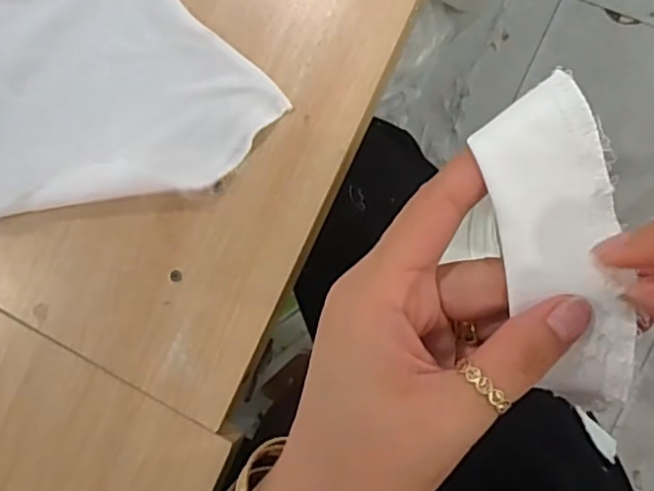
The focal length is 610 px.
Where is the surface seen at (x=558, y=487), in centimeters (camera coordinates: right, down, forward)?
(13.9, 14.4, 37.4)

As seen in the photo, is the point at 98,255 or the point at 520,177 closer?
the point at 520,177

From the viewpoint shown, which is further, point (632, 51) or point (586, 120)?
point (632, 51)

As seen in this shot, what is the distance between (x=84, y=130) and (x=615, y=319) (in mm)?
368

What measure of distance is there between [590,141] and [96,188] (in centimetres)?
34.3

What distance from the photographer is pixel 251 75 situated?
1.318 ft

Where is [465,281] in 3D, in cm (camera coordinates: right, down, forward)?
(4.5, 1.1, 19.7)

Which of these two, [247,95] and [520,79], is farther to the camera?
[520,79]

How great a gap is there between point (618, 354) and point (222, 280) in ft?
0.90

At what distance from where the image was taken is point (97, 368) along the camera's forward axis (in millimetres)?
437

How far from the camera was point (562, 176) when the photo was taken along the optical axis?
18.5cm

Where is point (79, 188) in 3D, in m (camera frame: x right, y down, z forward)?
(-0.172, -0.040, 0.430)

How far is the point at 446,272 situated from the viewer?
198 mm

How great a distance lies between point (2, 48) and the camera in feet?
1.43

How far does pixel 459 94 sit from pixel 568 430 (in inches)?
33.28

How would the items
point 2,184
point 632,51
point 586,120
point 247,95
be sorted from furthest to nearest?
point 632,51 → point 2,184 → point 247,95 → point 586,120

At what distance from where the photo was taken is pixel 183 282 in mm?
420

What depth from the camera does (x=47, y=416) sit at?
44.7cm

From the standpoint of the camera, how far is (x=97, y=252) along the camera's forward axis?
0.43 metres

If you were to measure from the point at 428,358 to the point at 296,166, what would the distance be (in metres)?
0.23

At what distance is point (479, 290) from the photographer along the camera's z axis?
0.20 m

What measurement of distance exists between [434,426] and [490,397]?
18 millimetres

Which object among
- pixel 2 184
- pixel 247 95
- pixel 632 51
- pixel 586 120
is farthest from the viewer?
pixel 632 51
